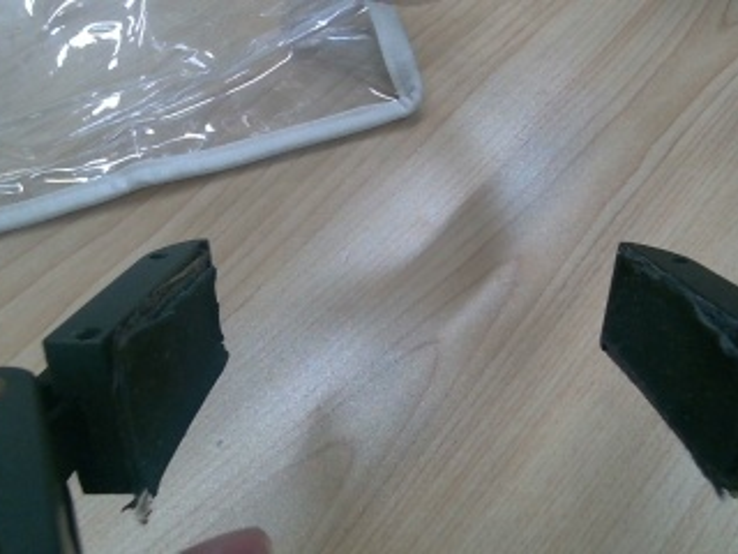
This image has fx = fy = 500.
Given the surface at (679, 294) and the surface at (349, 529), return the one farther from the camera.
The surface at (349, 529) is more distant.

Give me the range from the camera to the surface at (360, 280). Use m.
Around 0.164 m.

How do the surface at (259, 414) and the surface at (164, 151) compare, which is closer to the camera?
The surface at (259, 414) is nearer the lens.

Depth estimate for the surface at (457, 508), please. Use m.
I'd estimate 0.134 m.

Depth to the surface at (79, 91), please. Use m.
Around 0.205 m.

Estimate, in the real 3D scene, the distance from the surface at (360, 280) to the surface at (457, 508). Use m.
~0.073 m

